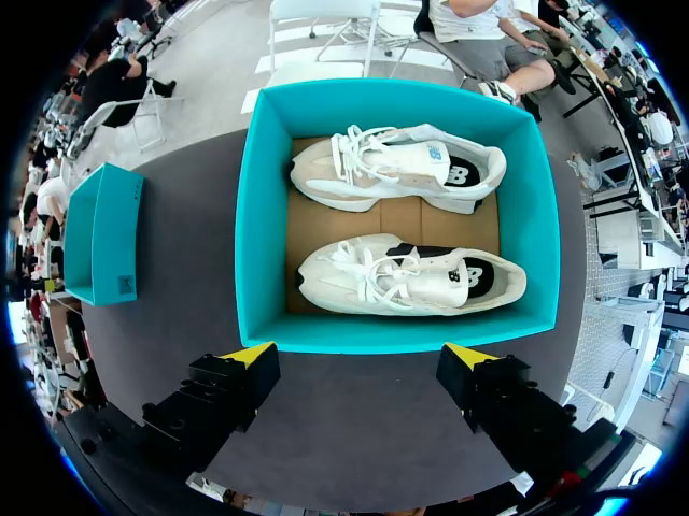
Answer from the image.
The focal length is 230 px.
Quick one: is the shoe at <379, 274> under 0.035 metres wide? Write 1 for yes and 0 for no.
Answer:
0
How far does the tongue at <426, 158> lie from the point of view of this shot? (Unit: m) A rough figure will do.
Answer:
0.24 metres.
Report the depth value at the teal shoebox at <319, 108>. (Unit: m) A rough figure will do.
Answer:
0.25 metres.
